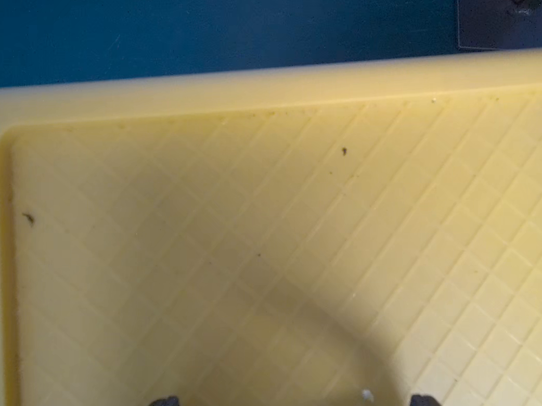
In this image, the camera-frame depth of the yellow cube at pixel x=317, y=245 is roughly 4.0in.
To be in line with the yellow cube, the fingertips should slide 0.2in right.
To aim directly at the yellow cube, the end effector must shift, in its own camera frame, up.
